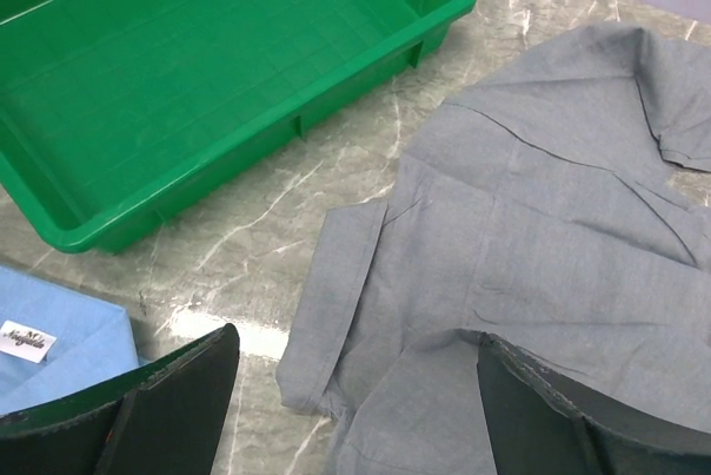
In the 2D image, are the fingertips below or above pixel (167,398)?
above
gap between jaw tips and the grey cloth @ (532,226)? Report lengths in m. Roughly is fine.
0.28
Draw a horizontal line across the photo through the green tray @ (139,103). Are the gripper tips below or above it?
below
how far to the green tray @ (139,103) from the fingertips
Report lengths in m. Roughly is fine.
0.33
